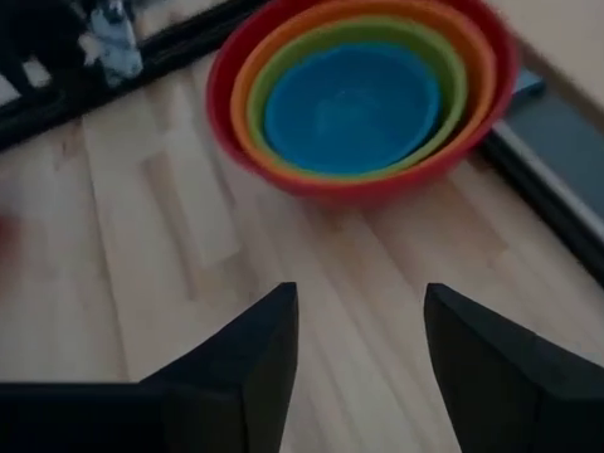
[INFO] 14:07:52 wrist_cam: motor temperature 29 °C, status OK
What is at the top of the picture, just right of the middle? It is a nested stack of colourful bowls.
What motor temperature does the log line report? 29 °C
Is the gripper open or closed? The gripper is open.
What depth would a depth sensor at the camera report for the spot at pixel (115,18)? About 54.8 centimetres.
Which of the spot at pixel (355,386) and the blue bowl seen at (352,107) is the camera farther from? The blue bowl seen at (352,107).
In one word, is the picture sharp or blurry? Blurry
